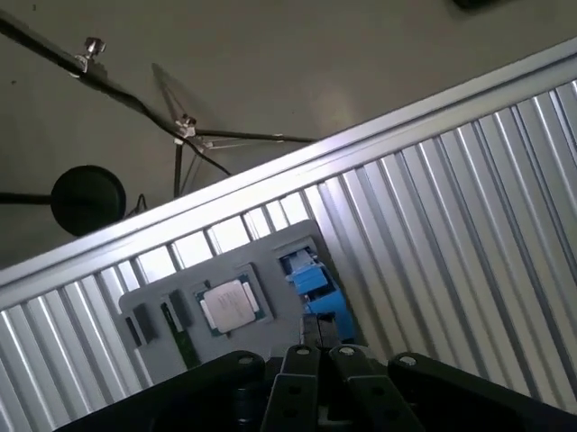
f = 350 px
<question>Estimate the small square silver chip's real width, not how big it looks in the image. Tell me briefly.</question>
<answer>Just about 50 millimeters.</answer>
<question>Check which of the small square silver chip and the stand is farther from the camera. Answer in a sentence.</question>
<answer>The stand lies farther out.</answer>
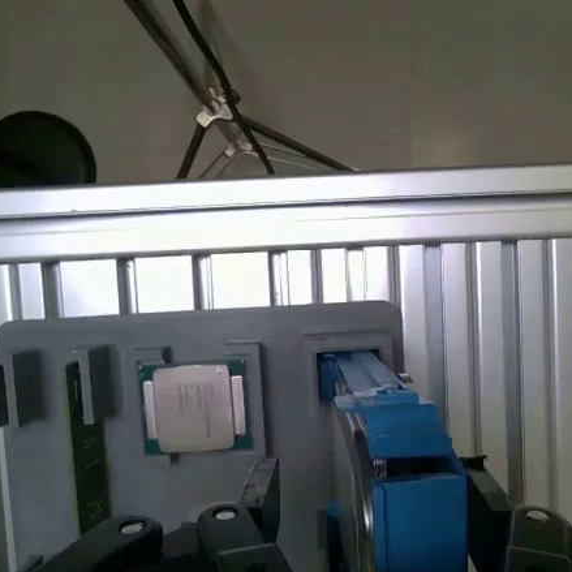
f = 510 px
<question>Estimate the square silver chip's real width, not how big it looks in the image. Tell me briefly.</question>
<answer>Just about 38 millimeters.</answer>
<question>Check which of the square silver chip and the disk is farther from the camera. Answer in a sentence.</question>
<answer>The square silver chip lies farther out.</answer>
